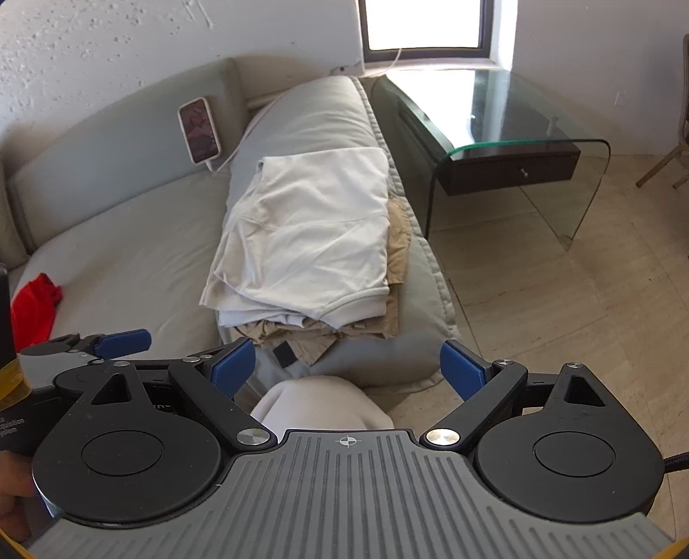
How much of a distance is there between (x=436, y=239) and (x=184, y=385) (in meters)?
0.922

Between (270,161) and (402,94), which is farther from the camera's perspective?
(402,94)

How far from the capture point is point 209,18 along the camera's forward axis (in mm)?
556

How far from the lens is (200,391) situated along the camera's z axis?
0.236 feet

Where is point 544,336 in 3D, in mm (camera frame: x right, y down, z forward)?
(502, 167, 728)

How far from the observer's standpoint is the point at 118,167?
0.655 metres

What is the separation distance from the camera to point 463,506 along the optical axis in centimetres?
3.9

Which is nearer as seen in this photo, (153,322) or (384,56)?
(153,322)

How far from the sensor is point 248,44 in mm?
646

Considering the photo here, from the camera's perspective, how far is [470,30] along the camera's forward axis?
31.03 inches

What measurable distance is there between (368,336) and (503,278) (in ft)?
2.158

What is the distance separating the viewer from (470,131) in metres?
0.593

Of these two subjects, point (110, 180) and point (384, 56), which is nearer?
point (110, 180)

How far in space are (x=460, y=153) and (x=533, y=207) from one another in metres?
0.589

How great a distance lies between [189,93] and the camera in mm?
612

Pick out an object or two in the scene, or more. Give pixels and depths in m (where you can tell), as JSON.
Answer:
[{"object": "sofa seat", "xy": [129, 267], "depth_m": 0.522}, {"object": "red garment", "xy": [37, 301]}, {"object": "glass side table", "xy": [508, 125]}]

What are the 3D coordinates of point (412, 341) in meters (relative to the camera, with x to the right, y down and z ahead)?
(0.062, 0.071, 0.329)

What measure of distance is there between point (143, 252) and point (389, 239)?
0.500 metres
